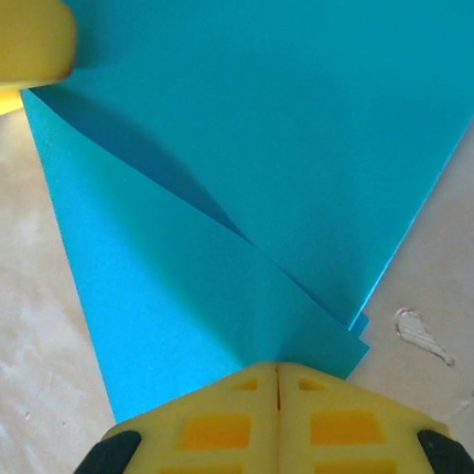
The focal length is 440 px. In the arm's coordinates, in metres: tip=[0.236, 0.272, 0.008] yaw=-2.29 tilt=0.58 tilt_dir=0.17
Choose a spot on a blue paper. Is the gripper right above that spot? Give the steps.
Blue paper: pixel (187, 305)
Going straight down, the gripper lands at: (280, 382)
Offset right in the picture ~ -0.022 m
Offset up in the picture ~ 0.015 m
Picture right, in the arm's axes = (cos(yaw), sin(yaw)) = (cos(-2.29), sin(-2.29)) = (-0.659, -0.752)
Picture up, in the arm's axes = (-sin(yaw), cos(yaw)) = (0.752, -0.659)
Move = offset right * picture right + offset up * picture up = -0.022 * (-0.659, -0.752) + 0.015 * (0.752, -0.659) = (0.026, 0.007) m
New position = tip + move = (0.236, 0.272) + (0.026, 0.007) = (0.262, 0.279) m
Length of the move = sqrt(0.026**2 + 0.007**2) = 0.027 m
Lined up (within 0.02 m)? 0.027 >= 0.02, so no
